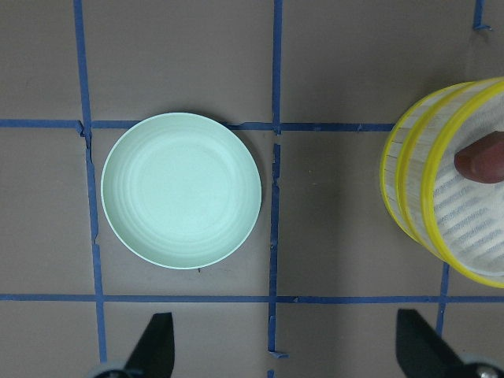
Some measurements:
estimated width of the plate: 7.9 inches
